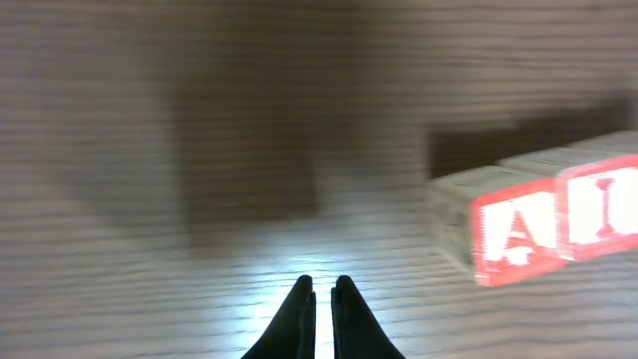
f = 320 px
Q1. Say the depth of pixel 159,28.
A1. 10.2 centimeters

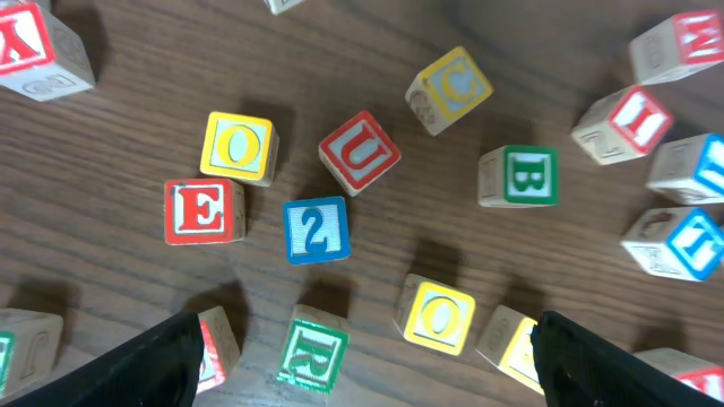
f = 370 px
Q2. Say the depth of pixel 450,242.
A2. 21.1 centimeters

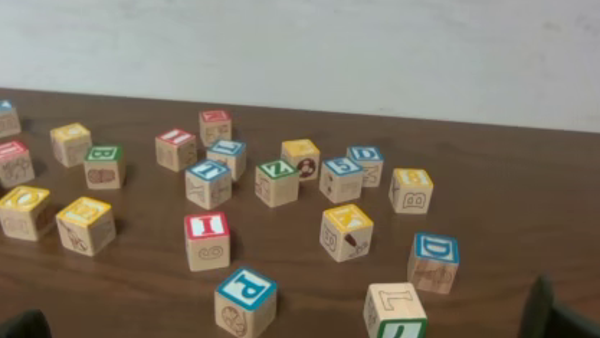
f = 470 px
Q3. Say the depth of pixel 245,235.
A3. 38.7 centimeters

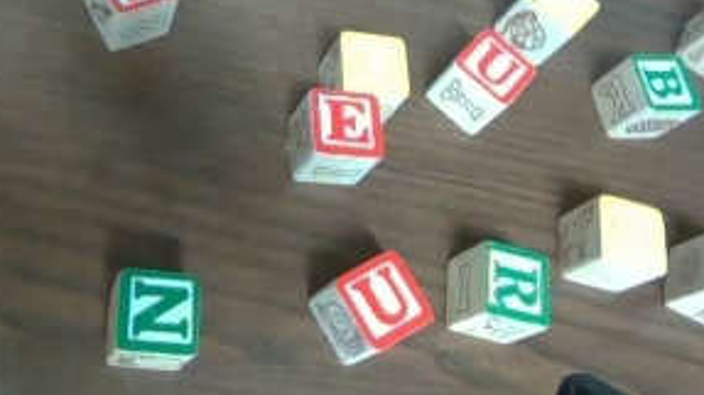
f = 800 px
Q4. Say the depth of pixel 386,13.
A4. 40.0 centimeters

